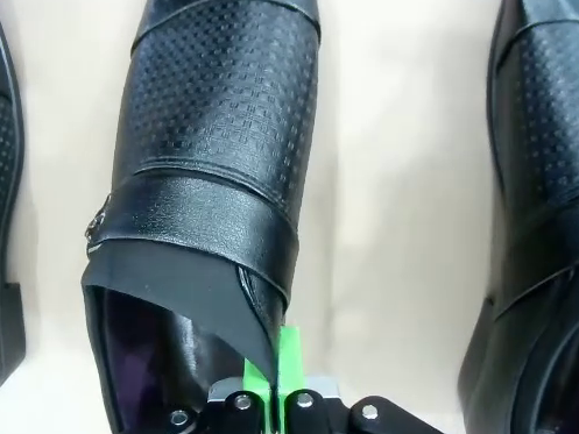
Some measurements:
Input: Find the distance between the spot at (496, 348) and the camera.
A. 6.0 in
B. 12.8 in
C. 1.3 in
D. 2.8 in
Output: A. 6.0 in
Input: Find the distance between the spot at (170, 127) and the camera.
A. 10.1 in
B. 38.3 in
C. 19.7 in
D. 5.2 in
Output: D. 5.2 in
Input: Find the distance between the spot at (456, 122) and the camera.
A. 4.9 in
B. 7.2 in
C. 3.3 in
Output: B. 7.2 in
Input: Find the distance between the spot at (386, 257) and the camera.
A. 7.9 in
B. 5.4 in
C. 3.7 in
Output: A. 7.9 in
